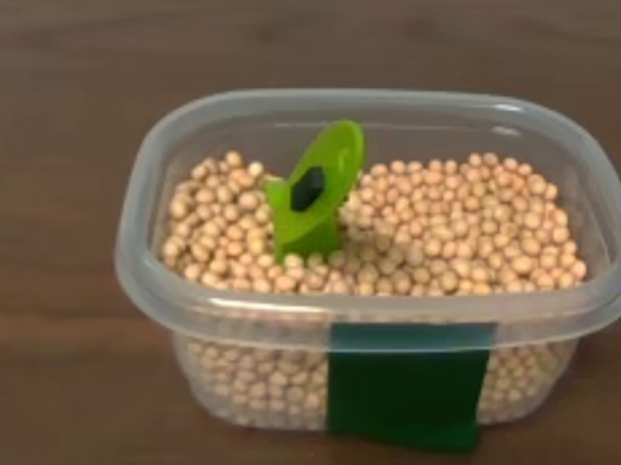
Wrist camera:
What depth does the camera see the surface at (x=170, y=159) at? Use a full sentence.
The surface at (x=170, y=159) is at a depth of 29.3 centimetres.
how about the surface at (x=434, y=251), is it farther than 15 centimetres from the camera
Yes.
Estimate depth: the surface at (x=423, y=167). Use a full sentence.
The photo places the surface at (x=423, y=167) at a depth of 32.1 centimetres.
How far from the surface at (x=434, y=251) is the surface at (x=423, y=167)? Use a full sentence.
The 3D distance between the surface at (x=423, y=167) and the surface at (x=434, y=251) comes to 4.7 centimetres.
From where the camera sits, does the surface at (x=49, y=135) lie nearer than the surface at (x=520, y=208)?
No.
What is the distance between the surface at (x=270, y=106) and the surface at (x=108, y=407), measured point to point? Use a full sentence.
The estimated distance from the surface at (x=108, y=407) to the surface at (x=270, y=106) is 11.6 centimetres.
depth of the surface at (x=270, y=106)
Use a full sentence.
Relative to the camera, the surface at (x=270, y=106) sits at a depth of 31.5 centimetres.
Find the depth of the surface at (x=108, y=407). Use a full sentence.
From where the picture was taken, the surface at (x=108, y=407) is about 29.9 centimetres away.
